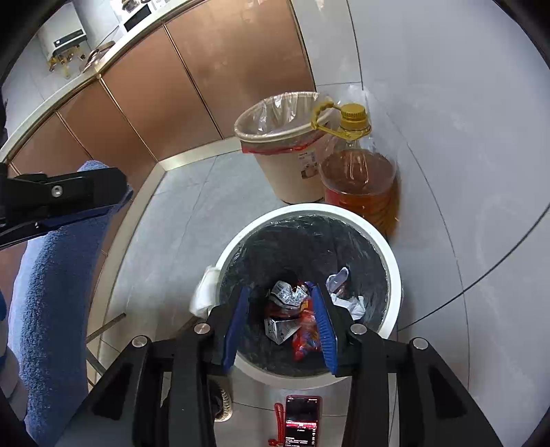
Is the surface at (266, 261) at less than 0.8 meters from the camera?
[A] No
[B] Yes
B
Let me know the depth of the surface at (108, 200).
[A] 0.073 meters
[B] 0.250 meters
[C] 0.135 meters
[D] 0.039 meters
A
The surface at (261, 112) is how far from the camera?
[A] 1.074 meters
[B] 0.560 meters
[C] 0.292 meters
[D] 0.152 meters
B
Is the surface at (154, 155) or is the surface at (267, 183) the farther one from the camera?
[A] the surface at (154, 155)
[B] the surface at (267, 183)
A
